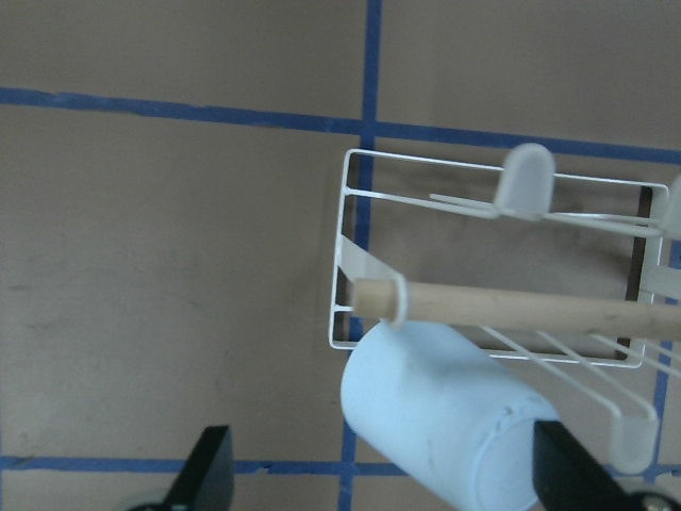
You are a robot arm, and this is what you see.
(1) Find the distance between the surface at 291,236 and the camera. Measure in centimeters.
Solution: 33.2 cm
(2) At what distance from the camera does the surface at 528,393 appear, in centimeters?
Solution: 20.0 cm
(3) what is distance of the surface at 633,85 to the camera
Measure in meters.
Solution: 0.346 m
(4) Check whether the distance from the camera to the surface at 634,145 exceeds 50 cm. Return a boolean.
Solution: False
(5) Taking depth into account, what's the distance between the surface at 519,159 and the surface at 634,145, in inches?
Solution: 9.0 in
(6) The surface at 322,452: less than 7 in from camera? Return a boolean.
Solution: False
